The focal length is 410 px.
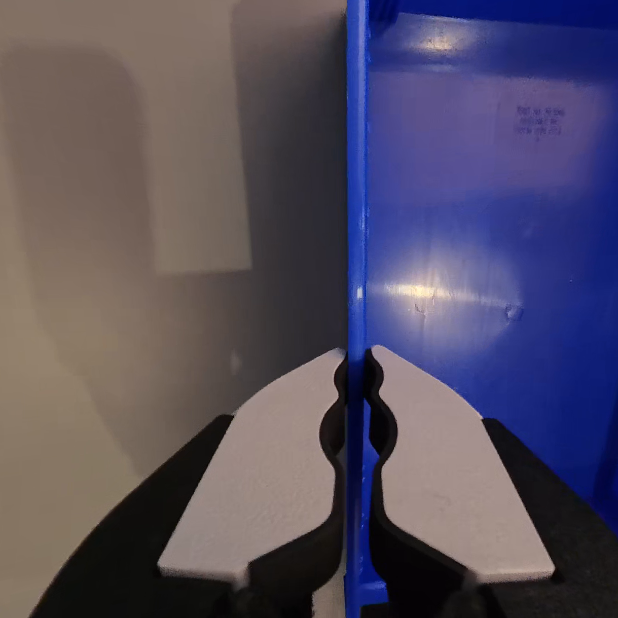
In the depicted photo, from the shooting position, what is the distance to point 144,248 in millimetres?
210

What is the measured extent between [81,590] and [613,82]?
270 mm

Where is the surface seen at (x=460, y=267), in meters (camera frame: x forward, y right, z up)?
(0.209, 0.080, 0.019)

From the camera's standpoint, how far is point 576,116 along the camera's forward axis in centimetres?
19.8

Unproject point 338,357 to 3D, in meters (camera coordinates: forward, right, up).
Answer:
(0.117, 0.010, -0.015)

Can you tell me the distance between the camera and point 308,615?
0.765ft

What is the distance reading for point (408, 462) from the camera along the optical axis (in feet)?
0.254

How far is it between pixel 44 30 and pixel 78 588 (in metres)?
0.210

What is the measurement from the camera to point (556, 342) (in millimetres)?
218

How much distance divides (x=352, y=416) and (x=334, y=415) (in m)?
0.033

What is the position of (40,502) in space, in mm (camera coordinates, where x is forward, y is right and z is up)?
(231, -145, -109)

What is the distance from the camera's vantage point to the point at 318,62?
199mm

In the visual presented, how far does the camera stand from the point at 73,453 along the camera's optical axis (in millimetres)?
227

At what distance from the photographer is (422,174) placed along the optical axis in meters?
0.201

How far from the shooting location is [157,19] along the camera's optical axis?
195 mm

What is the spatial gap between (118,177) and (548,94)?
0.652 ft
